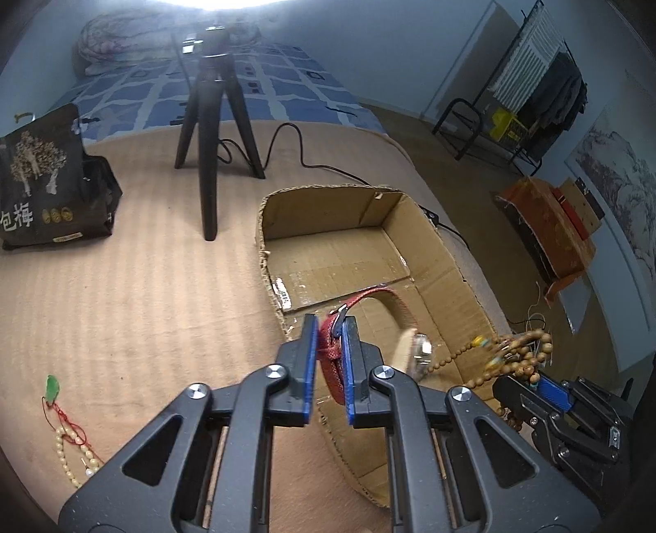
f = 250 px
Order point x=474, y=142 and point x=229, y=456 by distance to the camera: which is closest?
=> point x=229, y=456
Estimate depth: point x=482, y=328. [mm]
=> 205
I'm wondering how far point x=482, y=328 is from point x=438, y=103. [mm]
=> 2049
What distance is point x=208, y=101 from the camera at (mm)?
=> 164
